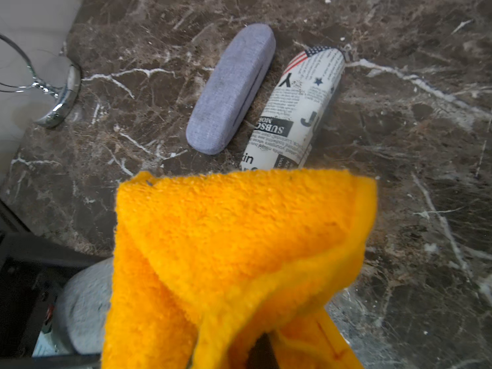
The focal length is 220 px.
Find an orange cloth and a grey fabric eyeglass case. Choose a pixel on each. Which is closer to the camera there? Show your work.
Orange cloth: pixel (238, 248), depth ≈ 7.5 cm
Grey fabric eyeglass case: pixel (232, 87), depth ≈ 25.5 cm
Comparison: 7.5 < 25.5
Closer to the camera: orange cloth
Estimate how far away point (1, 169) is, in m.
0.539
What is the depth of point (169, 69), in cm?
35.7
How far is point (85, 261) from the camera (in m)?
0.189
